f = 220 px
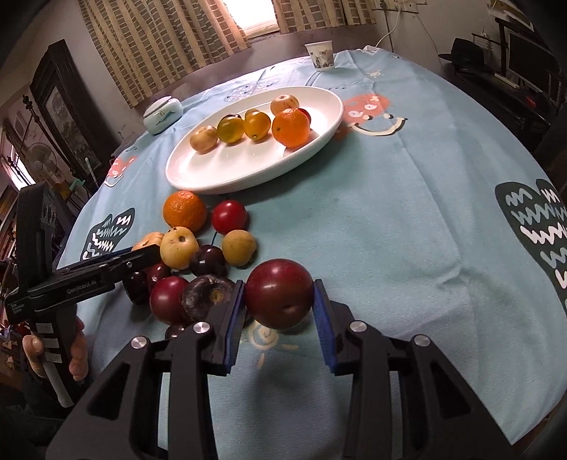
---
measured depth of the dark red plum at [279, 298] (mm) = 105
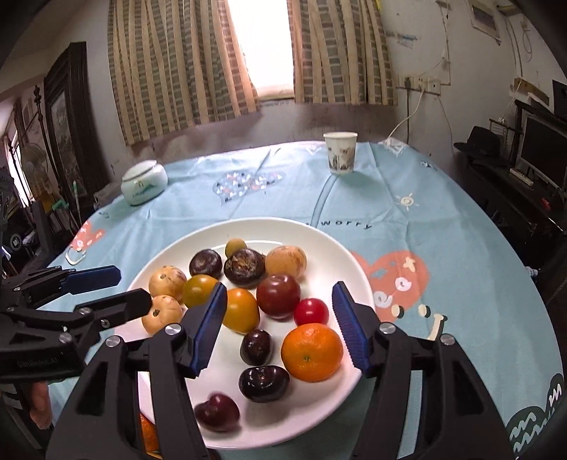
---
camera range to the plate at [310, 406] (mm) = 113
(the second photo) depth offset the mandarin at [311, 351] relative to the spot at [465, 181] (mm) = -807
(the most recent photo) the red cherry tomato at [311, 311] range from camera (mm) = 165
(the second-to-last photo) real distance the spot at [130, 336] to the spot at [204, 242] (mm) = 125
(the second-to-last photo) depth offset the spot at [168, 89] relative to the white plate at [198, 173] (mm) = 763
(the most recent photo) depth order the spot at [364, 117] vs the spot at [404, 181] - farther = spot at [364, 117]
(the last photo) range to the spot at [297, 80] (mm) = 766
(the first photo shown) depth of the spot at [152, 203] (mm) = 289
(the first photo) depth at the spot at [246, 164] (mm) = 252
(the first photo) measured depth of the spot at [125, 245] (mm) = 250
